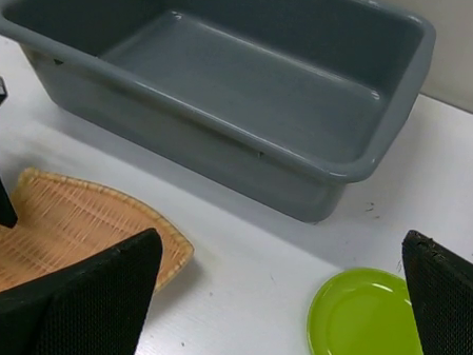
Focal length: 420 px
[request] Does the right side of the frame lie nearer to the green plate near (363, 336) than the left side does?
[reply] Yes.
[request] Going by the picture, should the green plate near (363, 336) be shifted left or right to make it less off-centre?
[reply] Left.
